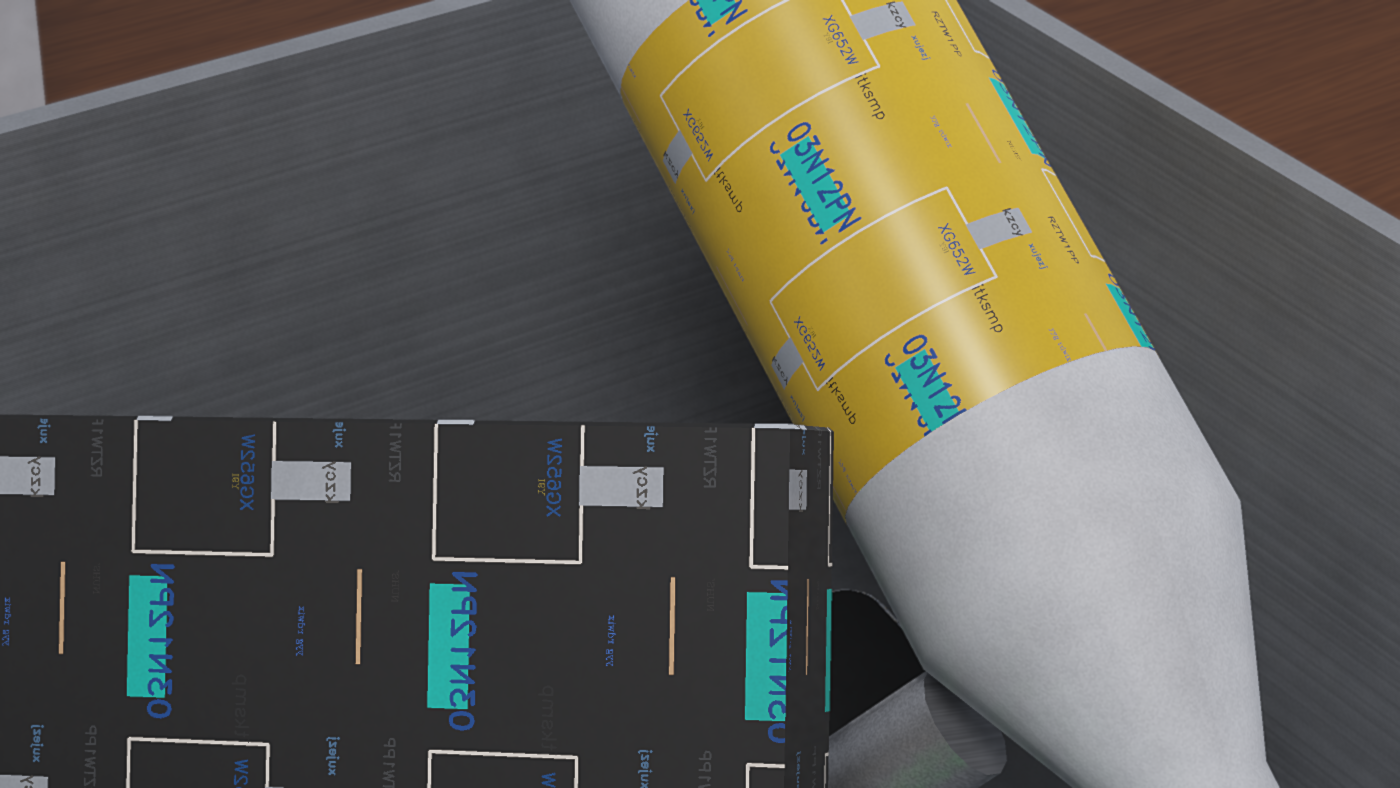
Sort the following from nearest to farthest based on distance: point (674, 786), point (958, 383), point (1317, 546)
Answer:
point (674, 786) → point (958, 383) → point (1317, 546)

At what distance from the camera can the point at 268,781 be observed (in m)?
0.681

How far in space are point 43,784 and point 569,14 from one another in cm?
27.6

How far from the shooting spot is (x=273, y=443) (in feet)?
2.240

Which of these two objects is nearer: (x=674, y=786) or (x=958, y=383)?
(x=674, y=786)

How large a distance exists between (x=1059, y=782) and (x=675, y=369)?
0.170 meters

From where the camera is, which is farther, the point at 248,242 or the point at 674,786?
the point at 248,242

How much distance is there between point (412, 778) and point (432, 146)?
0.815ft

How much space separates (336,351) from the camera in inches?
35.08

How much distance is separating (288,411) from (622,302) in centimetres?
10.2

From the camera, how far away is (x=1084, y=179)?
0.859 m

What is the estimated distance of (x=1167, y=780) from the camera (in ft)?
2.311

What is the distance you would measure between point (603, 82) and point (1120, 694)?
0.881 feet

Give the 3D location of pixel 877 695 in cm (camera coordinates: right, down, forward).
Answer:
(4.6, 7.7, 88.8)

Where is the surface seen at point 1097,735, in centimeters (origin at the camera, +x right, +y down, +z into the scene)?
(8.1, 7.0, 70.6)

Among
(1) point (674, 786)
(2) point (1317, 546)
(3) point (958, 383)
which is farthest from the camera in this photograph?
(2) point (1317, 546)

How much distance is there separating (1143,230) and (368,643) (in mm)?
258

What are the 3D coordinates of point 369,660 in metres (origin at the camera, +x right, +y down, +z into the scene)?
(-0.065, 0.052, 0.675)

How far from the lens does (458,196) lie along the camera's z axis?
89.1cm

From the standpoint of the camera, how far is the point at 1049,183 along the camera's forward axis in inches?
29.15

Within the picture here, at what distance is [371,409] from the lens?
90.7 centimetres

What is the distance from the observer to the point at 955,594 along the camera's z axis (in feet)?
2.325
